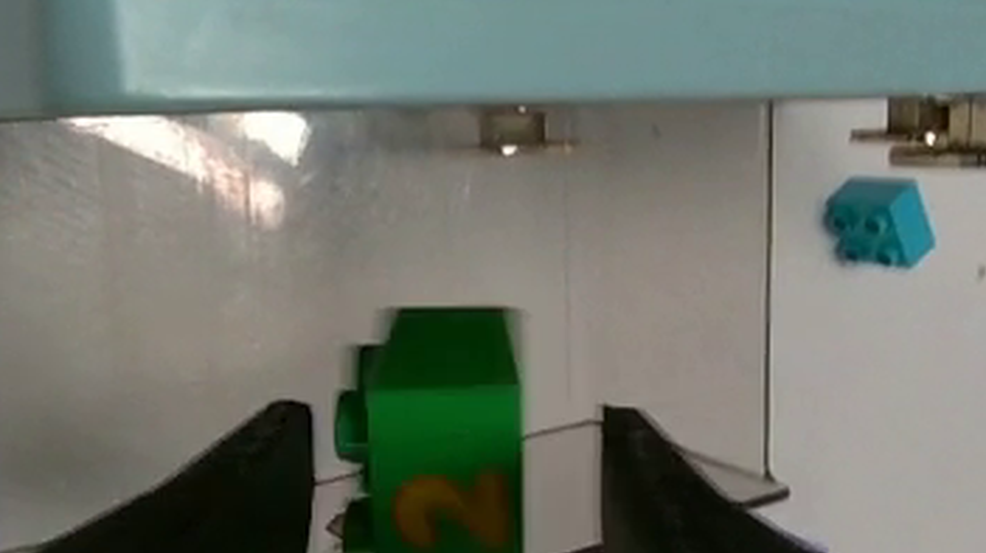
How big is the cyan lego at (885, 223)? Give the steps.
Actual span ≈ 4.2 cm
Edges: (823, 219), (930, 226)
Span in pixels = sqrt((930 - 823)^2 + (226 - 219)^2) = 107 px
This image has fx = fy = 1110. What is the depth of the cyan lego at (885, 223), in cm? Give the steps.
Depth = focal length * actual span / span in pixels = 1110 * 4.2 / 107 = 43.6 cm
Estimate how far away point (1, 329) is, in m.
0.29
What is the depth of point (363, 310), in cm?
34.6
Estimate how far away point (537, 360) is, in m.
0.39
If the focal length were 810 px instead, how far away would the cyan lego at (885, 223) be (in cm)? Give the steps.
Depth = focal length * actual span / span in pixels = 810 * 4.2 / 107 = 31.8 cm
